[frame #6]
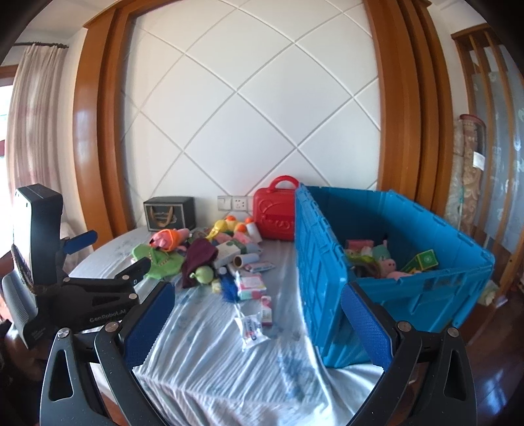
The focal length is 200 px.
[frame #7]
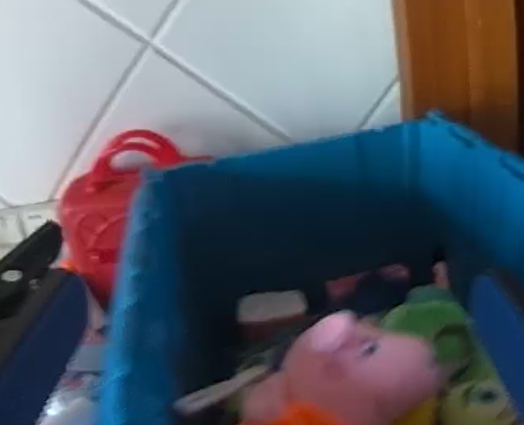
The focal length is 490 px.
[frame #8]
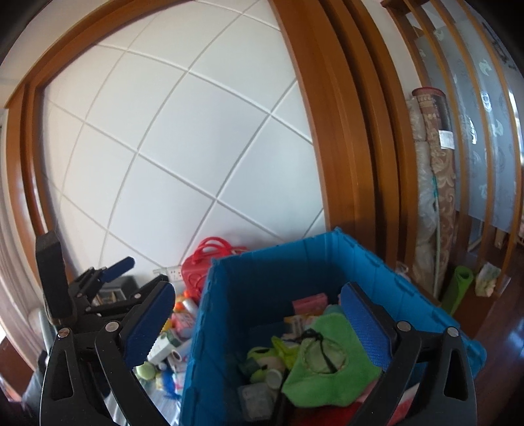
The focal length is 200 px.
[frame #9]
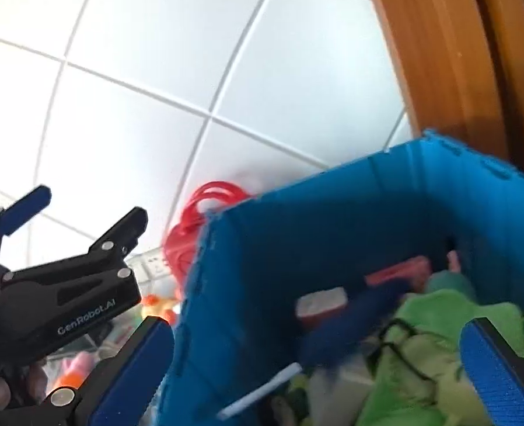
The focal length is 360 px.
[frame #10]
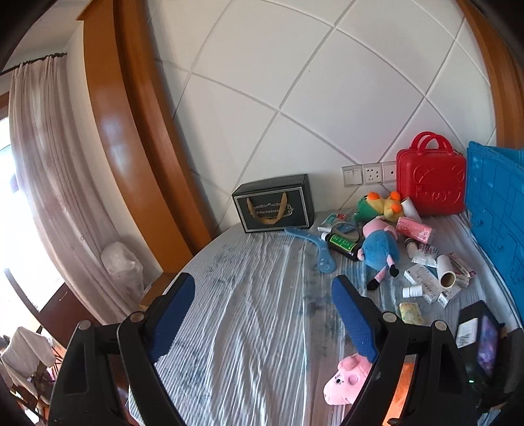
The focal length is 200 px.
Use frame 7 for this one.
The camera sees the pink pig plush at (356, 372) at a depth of 32 centimeters.
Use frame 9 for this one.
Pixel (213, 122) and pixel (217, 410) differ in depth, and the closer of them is pixel (217, 410).
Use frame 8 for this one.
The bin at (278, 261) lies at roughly 61 centimeters from the camera.
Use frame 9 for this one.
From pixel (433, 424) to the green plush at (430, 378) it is 5 centimeters.
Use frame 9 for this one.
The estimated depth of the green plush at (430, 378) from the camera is 28 centimeters.
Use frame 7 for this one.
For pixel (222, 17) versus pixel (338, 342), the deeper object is pixel (222, 17).
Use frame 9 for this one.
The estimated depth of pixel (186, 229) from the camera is 78 centimeters.
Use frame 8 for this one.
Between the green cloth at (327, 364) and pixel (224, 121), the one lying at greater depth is pixel (224, 121).
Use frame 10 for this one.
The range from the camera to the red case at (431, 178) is 48 centimeters.
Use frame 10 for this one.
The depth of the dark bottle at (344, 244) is 53 centimeters.
